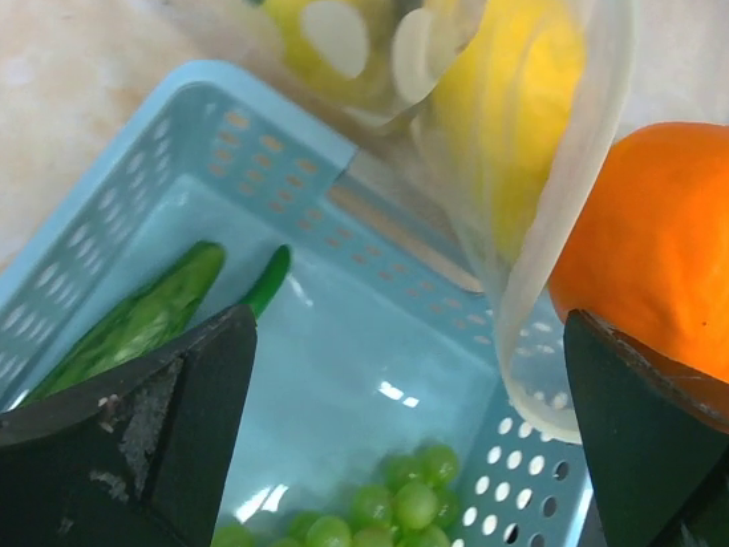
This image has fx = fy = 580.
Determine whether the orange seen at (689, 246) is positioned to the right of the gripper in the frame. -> yes
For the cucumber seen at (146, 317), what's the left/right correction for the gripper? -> Seen from the wrist camera, the cucumber seen at (146, 317) is offset from the fingertips by 99 mm left.
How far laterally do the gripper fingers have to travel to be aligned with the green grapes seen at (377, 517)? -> To line the gripper up with the green grapes seen at (377, 517), it needs to move 11 mm left.
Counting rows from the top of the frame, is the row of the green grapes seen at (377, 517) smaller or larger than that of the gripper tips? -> The row number is larger for the green grapes seen at (377, 517).
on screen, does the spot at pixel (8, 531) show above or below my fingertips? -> The spot at pixel (8, 531) appears below the fingertips in the frame.
